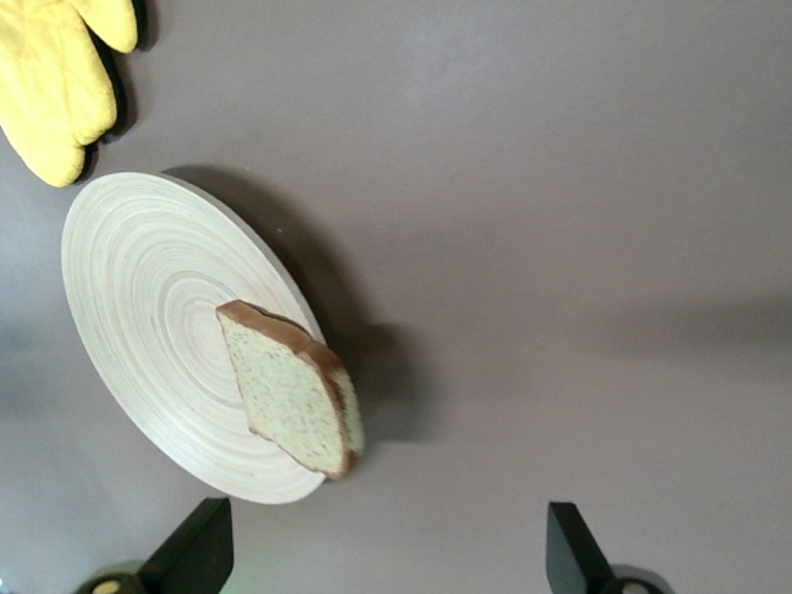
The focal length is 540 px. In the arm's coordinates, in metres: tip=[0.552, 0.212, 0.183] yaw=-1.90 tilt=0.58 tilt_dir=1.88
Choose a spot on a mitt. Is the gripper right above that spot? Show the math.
Mitt: pixel (46, 66)
Where the gripper would land: (554, 297)
Offset right in the picture ~ -0.393 m
Offset up in the picture ~ 0.125 m
Picture right, in the arm's axes = (cos(yaw), sin(yaw)) = (cos(-1.90), sin(-1.90)) = (-0.323, -0.946)
Picture up, in the arm's axes = (-sin(yaw), cos(yaw)) = (0.946, -0.323)
Move = offset right * picture right + offset up * picture up = -0.393 * (-0.323, -0.946) + 0.125 * (0.946, -0.323) = (0.245, 0.331) m
New position = tip + move = (0.552, 0.212) + (0.245, 0.331) = (0.797, 0.543) m
Distance to move = sqrt(0.245**2 + 0.331**2) = 0.412 m
Lined up (within 0.02 m)? 0.412 >= 0.02, so no
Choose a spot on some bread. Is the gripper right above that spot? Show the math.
Bread: pixel (295, 393)
Where the gripper would land: (554, 297)
Offset right in the picture ~ -0.154 m
Offset up in the picture ~ -0.076 m
Picture right, in the arm's axes = (cos(yaw), sin(yaw)) = (cos(-1.90), sin(-1.90)) = (-0.323, -0.946)
Picture up, in the arm's axes = (-sin(yaw), cos(yaw)) = (0.946, -0.323)
Move = offset right * picture right + offset up * picture up = -0.154 * (-0.323, -0.946) + (-0.076) * (0.946, -0.323) = (-0.022, 0.170) m
New position = tip + move = (0.552, 0.212) + (-0.022, 0.170) = (0.530, 0.382) m
Distance to move = sqrt((-0.022)**2 + 0.170**2) = 0.171 m
Lined up (within 0.02 m)? 0.171 >= 0.02, so no
